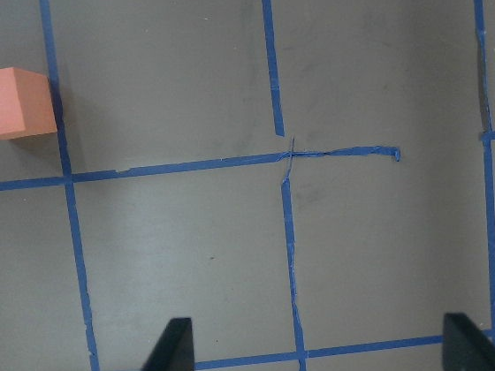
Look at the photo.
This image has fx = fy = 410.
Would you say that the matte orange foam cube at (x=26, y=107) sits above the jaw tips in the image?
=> Yes.
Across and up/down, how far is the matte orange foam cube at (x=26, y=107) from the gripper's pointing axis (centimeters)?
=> The sideways and vertical offset from the gripper's axis to the matte orange foam cube at (x=26, y=107) is 26.9 cm left and 10.1 cm up.
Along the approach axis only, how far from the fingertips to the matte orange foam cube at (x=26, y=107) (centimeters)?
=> The matte orange foam cube at (x=26, y=107) is 25.3 cm ahead.
